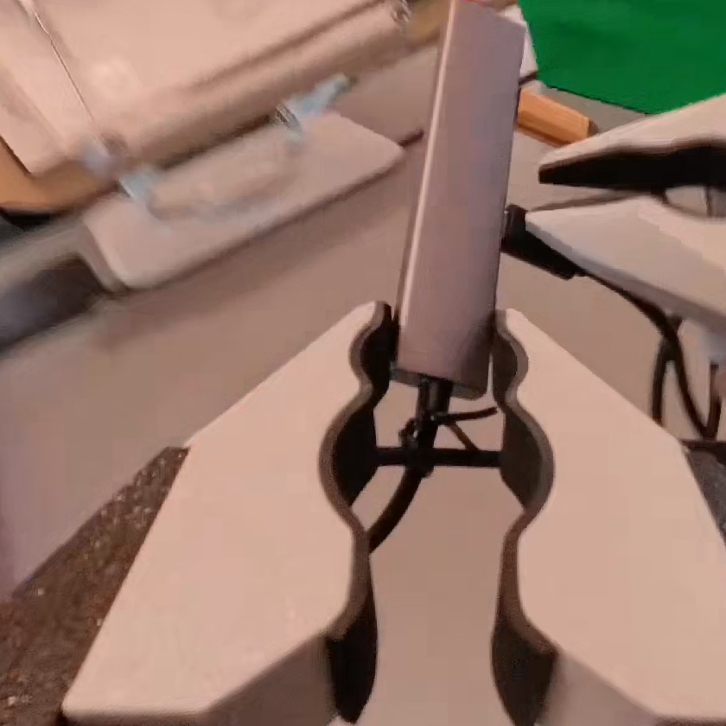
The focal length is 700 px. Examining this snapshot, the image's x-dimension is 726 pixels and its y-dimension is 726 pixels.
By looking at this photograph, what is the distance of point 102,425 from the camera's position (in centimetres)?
38.0

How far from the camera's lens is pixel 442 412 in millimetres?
146

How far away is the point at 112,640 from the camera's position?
0.072 metres

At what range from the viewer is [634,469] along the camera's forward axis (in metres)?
0.089

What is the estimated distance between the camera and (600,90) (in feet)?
1.641

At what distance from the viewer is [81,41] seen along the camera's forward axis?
391 mm

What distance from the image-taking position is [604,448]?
9.3 cm

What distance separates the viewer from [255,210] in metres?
0.520
